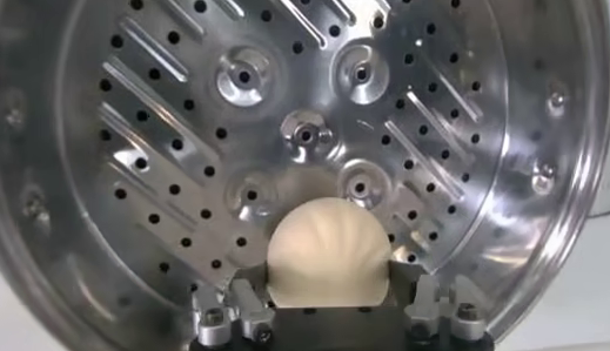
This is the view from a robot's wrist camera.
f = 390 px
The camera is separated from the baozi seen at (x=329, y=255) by 232 millimeters.
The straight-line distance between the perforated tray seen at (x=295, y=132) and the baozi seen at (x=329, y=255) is 79 millimeters.
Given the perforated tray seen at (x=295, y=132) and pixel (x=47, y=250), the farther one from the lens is the perforated tray seen at (x=295, y=132).
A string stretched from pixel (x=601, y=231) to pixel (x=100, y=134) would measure 580 millimeters.
